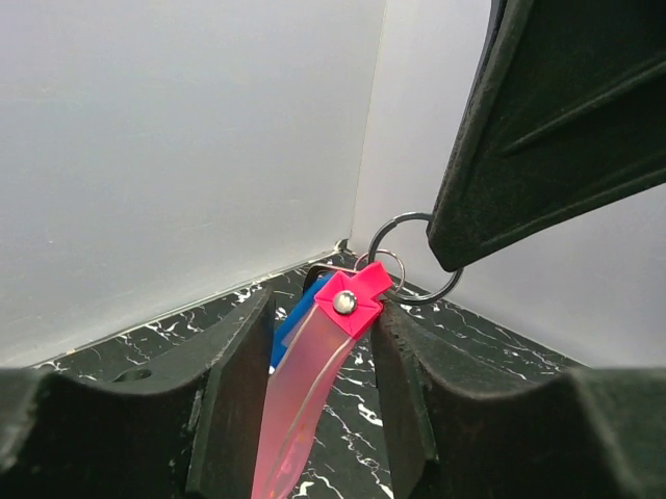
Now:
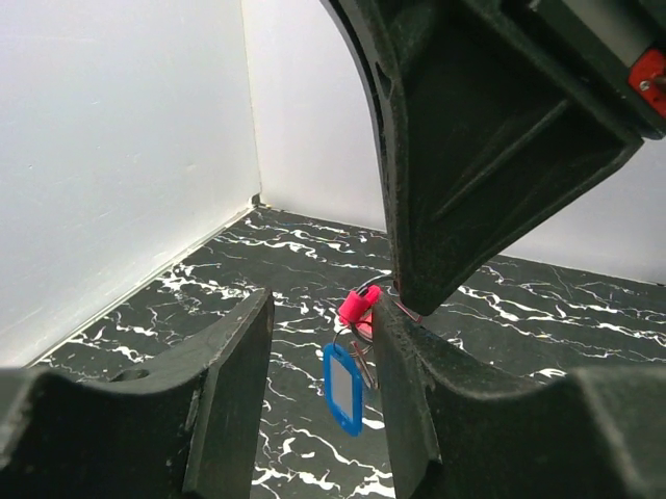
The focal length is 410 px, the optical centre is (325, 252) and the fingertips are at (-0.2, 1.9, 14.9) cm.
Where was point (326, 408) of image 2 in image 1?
[352, 464]
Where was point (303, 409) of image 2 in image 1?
[330, 457]
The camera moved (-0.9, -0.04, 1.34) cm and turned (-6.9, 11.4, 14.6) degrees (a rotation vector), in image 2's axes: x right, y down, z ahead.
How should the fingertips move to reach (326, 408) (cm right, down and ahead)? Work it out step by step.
In image 1: (352, 464)
Lens distortion: small, but the shift is too small to rely on once the turn is undone
Estimated depth ≈ 38.4 cm
Right of the camera = (x - centre x) × depth / focal length = (326 - 325) × 38.4 / 410 = 0.1 cm
Down from the camera = (y - centre y) × depth / focal length = (408 - 252) × 38.4 / 410 = 14.6 cm
From the fingertips = (right, down, depth) - fingertips = (0.1, 14.6, 38.4) - (-0.2, 1.9, 14.9) = (0.3, 12.7, 23.5) cm
If I closed now, would that point be between the fingertips? no
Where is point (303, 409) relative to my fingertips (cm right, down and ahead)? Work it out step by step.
In image 1: (330, 457)
Lens distortion: small
Without the rotation = (330, 457) rotated by (6.9, -11.4, -14.6) degrees = (294, 402)
Shift in x = 294 - 303 = -9 px, too small to triangulate
Estimated depth ≈ 38.5 cm
Right of the camera = (x - centre x) × depth / focal length = (303 - 325) × 38.5 / 410 = -2.1 cm
Down from the camera = (y - centre y) × depth / focal length = (409 - 252) × 38.5 / 410 = 14.7 cm
From the fingertips = (right, down, depth) - fingertips = (-2.1, 14.7, 38.5) - (-0.2, 1.9, 14.9) = (-1.9, 12.8, 23.6) cm
If I closed now, would that point be between the fingertips? no
